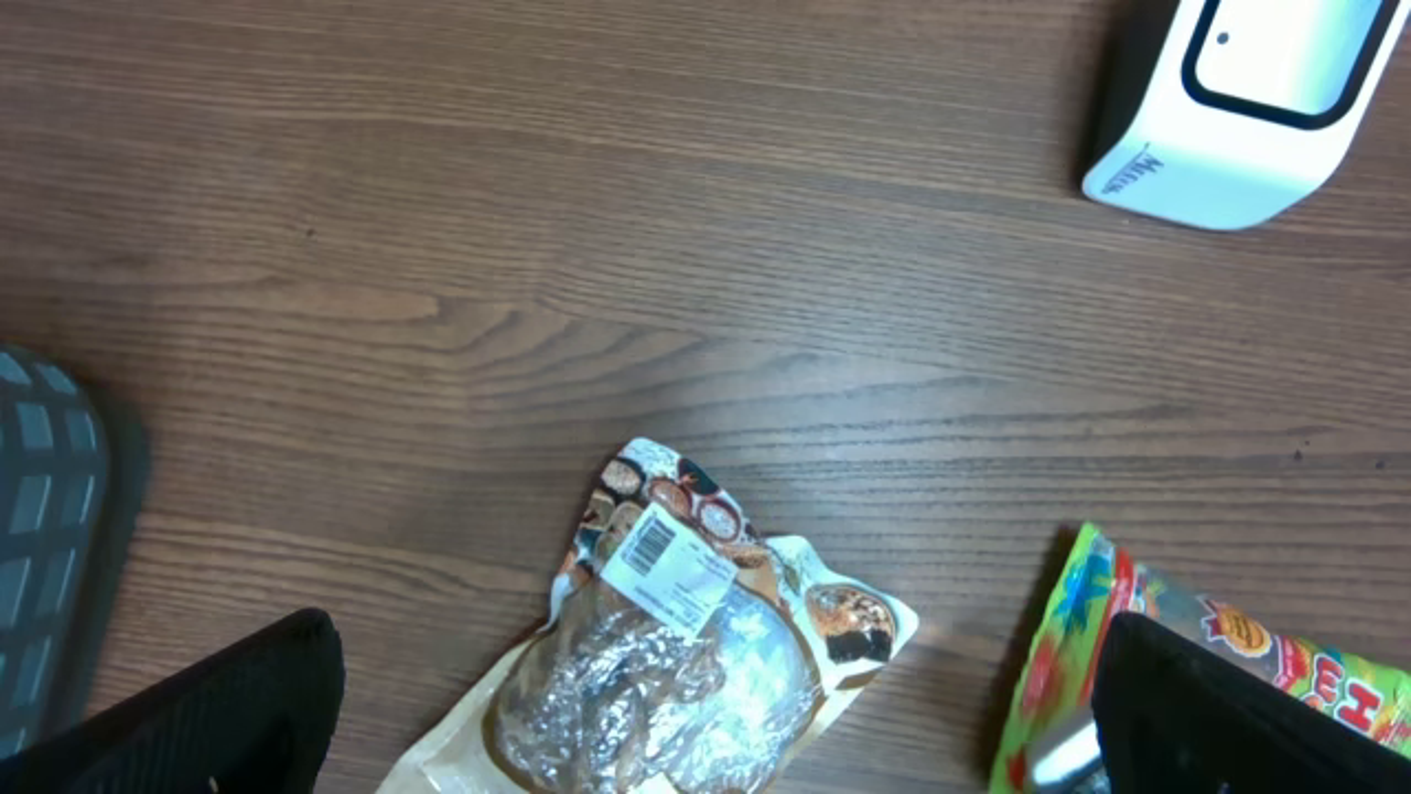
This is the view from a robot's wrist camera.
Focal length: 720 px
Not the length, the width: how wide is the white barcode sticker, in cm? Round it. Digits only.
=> 5
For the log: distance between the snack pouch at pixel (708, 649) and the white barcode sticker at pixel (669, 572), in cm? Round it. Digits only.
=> 4
